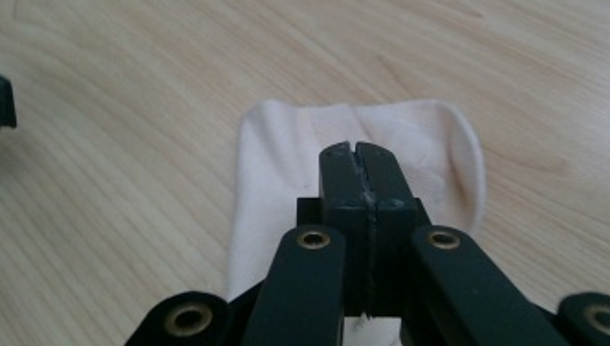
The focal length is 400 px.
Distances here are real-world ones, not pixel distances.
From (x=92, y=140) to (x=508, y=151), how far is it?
18.7 cm

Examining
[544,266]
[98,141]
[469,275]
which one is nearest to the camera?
[469,275]

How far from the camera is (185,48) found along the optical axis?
213 millimetres

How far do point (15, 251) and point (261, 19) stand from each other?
0.158 metres

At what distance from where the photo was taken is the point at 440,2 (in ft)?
0.693

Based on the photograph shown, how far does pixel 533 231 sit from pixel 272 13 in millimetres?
169

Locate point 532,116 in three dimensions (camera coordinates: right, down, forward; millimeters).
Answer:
(101, -25, 172)

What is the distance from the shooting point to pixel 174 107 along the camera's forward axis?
0.194 m

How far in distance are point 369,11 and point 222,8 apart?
83 millimetres

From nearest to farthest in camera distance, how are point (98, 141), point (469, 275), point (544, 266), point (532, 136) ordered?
point (469, 275) → point (544, 266) → point (532, 136) → point (98, 141)

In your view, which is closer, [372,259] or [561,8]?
[372,259]

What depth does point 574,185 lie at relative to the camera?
0.506ft

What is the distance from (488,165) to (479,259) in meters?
0.108

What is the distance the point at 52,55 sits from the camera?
0.722 feet

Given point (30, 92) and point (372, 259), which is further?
point (30, 92)

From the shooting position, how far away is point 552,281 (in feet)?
0.455

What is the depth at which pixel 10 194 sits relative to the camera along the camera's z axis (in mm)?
180

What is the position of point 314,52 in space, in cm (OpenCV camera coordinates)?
(0.5, -6.2, 20.2)

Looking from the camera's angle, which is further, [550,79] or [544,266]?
[550,79]

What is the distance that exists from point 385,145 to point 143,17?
163 millimetres

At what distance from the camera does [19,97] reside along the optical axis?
8.16 inches

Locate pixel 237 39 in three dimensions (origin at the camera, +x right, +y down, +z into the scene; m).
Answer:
(-0.036, -0.072, 0.213)

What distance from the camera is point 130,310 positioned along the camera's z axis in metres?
0.150
